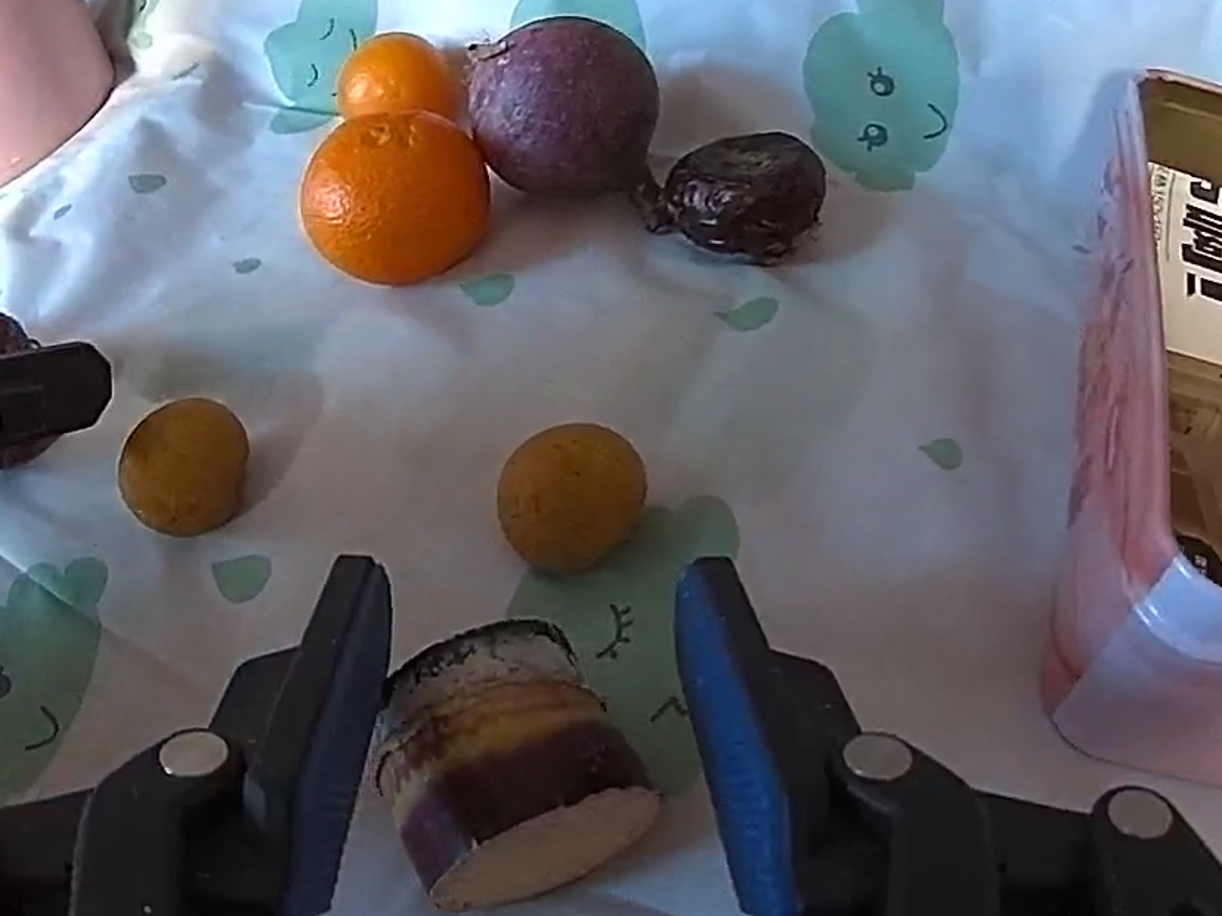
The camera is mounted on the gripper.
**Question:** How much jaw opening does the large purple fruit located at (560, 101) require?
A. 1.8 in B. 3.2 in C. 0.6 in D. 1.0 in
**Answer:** A. 1.8 in

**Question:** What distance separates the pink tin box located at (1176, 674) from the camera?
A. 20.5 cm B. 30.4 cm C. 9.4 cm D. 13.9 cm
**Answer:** C. 9.4 cm

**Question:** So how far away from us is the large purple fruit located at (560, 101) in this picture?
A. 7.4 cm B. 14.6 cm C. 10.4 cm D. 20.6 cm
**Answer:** D. 20.6 cm

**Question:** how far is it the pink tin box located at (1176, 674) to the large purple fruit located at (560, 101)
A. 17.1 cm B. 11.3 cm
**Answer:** A. 17.1 cm

